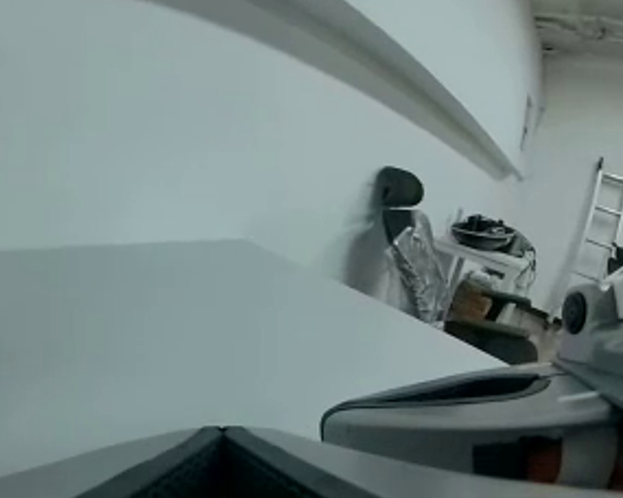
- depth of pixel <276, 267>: 785 millimeters.
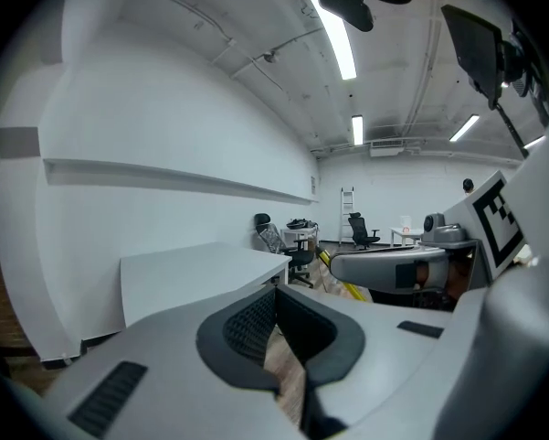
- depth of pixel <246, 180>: 1744 millimeters.
